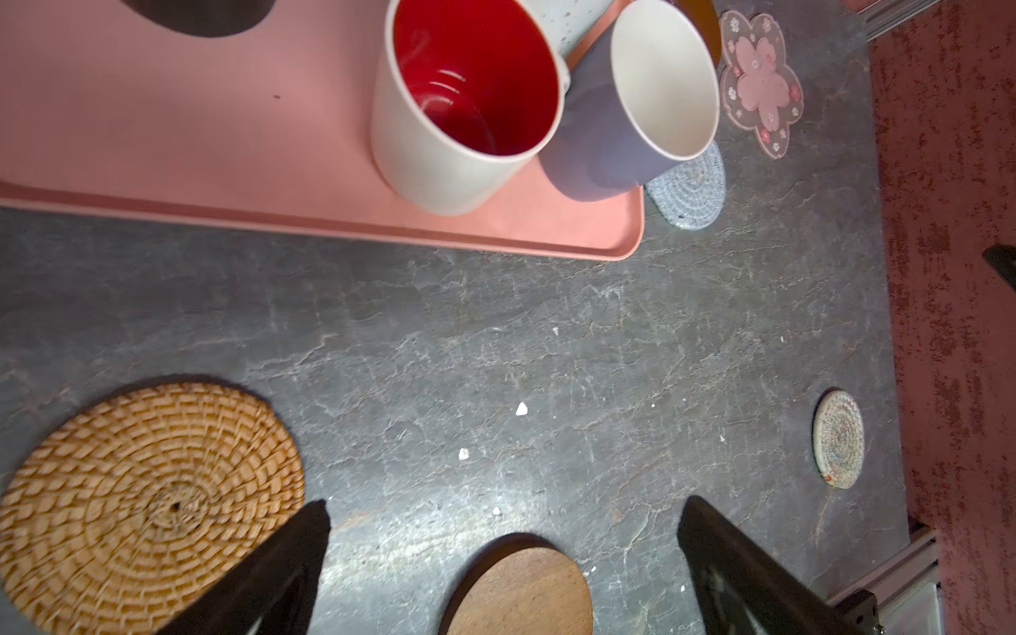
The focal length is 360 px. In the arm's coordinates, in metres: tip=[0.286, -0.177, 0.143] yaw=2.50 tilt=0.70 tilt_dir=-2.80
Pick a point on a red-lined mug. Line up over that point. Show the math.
Red-lined mug: pixel (471, 87)
Spot straight below the gripper: (404, 427)
Gap right in the picture ≈ 0.031 m
Gap up in the picture ≈ 0.196 m
Picture right, in the arm's axes = (cos(yaw), sin(yaw)) = (cos(2.50), sin(2.50)) = (-0.801, 0.598)
Picture up, in the arm's axes = (-sin(yaw), cos(yaw)) = (-0.598, -0.801)
Move = gap right · picture right + gap up · picture up = 0.031 · (-0.801, 0.598) + 0.196 · (-0.598, -0.801) = (-0.142, -0.138) m
Goal = tip + move = (0.286, -0.177) + (-0.142, -0.138) = (0.144, -0.315) m
Length of the move = √((-0.142)² + (-0.138)²) = 0.198 m
Lined up already (within 0.02 m)? 0.198 ≥ 0.02, so no
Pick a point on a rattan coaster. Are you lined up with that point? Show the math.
Rattan coaster: pixel (164, 481)
Spot straight below the gripper: (404, 427)
Gap right in the picture ≈ -0.109 m
Gap up in the picture ≈ -0.013 m
Picture right, in the arm's axes = (cos(yaw), sin(yaw)) = (cos(2.50), sin(2.50)) = (-0.801, 0.598)
Picture up, in the arm's axes = (-sin(yaw), cos(yaw)) = (-0.598, -0.801)
Move = gap right · picture right + gap up · picture up = -0.109 · (-0.801, 0.598) + (-0.013) · (-0.598, -0.801) = (0.095, -0.055) m
Goal = tip + move = (0.286, -0.177) + (0.095, -0.055) = (0.381, -0.232) m
Length of the move = √(0.095² + (-0.055)²) = 0.110 m
Lined up (within 0.02 m)? 0.110 ≥ 0.02, so no
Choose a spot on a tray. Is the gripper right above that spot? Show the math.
Tray: pixel (156, 124)
Spot straight below the gripper: (404, 427)
Gap right in the picture ≈ -0.121 m
Gap up in the picture ≈ 0.145 m
Picture right, in the arm's axes = (cos(yaw), sin(yaw)) = (cos(2.50), sin(2.50)) = (-0.801, 0.598)
Picture up, in the arm's axes = (-sin(yaw), cos(yaw)) = (-0.598, -0.801)
Move = gap right · picture right + gap up · picture up = -0.121 · (-0.801, 0.598) + 0.145 · (-0.598, -0.801) = (0.010, -0.189) m
Goal = tip + move = (0.286, -0.177) + (0.010, -0.189) = (0.296, -0.366) m
Length of the move = √(0.010² + (-0.189)²) = 0.189 m
Lined up (within 0.02 m)? 0.189 ≥ 0.02, so no
